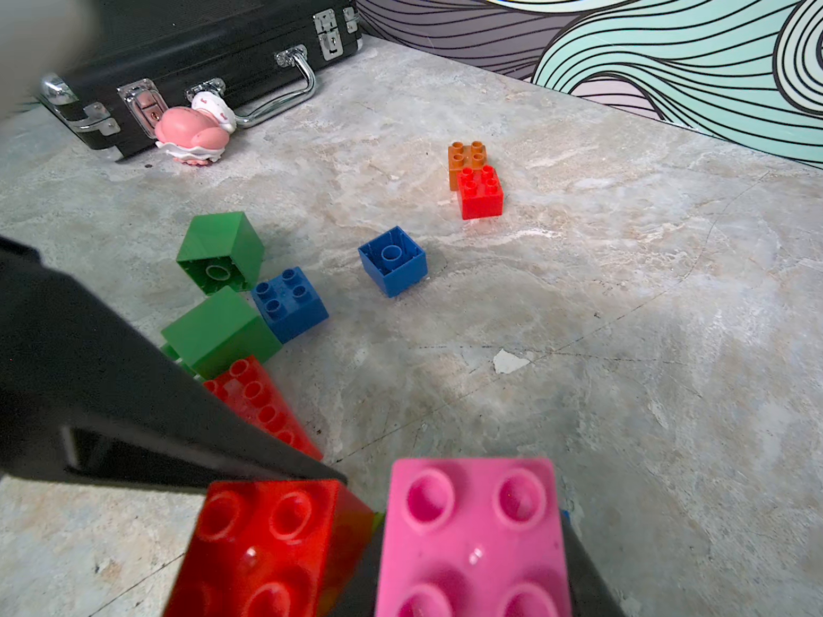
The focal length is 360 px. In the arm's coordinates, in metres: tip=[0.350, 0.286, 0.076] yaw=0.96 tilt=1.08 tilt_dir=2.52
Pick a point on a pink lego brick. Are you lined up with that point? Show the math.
Pink lego brick: at (471, 578)
Where the gripper would land if lowered vertically: (467, 518)
Gap right in the picture: about 0.000 m
Gap up in the picture: about -0.012 m
Picture right, in the arm's axes = (cos(yaw), sin(yaw)) = (cos(0.96), sin(0.96)) = (0.574, 0.819)
Picture up, in the arm's axes = (-sin(yaw), cos(yaw)) = (-0.819, 0.574)
Move = gap right * picture right + gap up * picture up = 0.000 * (0.574, 0.819) + (-0.012) * (-0.819, 0.574) = (0.010, -0.007) m
New position = tip + move = (0.350, 0.286) + (0.010, -0.007) = (0.360, 0.279) m
Distance to move = sqrt(0.010^2 + (-0.007)^2) = 0.012 m
Lined up (within 0.02 m)? 0.012 < 0.02, so yes
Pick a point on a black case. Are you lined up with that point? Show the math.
Black case: at (174, 43)
Where the gripper would land if lowered vertically: (467, 518)
Gap right in the picture: about -0.257 m
Gap up in the picture: about 0.346 m
Picture right, in the arm's axes = (cos(yaw), sin(yaw)) = (cos(0.96), sin(0.96)) = (0.574, 0.819)
Picture up, in the arm's axes = (-sin(yaw), cos(yaw)) = (-0.819, 0.574)
Move = gap right * picture right + gap up * picture up = -0.257 * (0.574, 0.819) + 0.346 * (-0.819, 0.574) = (-0.431, -0.012) m
New position = tip + move = (0.350, 0.286) + (-0.431, -0.012) = (-0.081, 0.274) m
Distance to move = sqrt((-0.431)^2 + (-0.012)^2) = 0.431 m
Lined up (within 0.02 m)? 0.431 >= 0.02, so no
